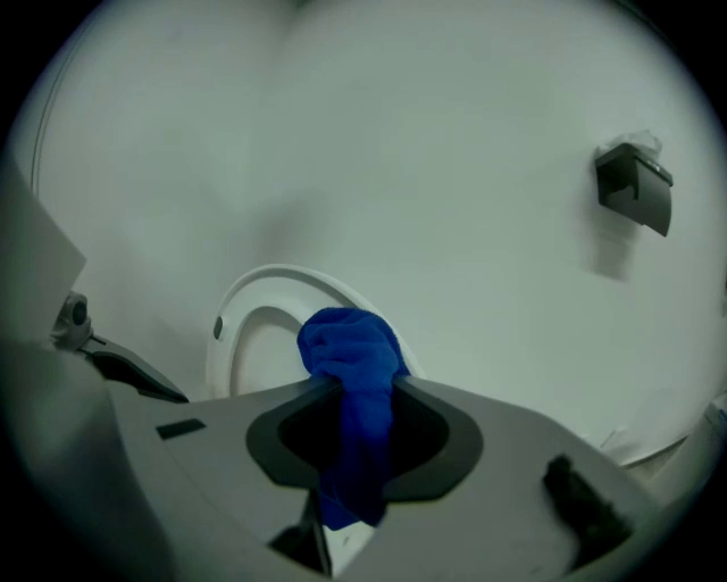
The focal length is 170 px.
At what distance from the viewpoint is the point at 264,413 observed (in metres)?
0.048

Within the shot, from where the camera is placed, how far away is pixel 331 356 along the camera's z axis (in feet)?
0.326

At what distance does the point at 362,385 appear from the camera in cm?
8.6

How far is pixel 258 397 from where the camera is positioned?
59mm

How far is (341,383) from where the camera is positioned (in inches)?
3.46

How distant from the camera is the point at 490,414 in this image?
0.148 feet
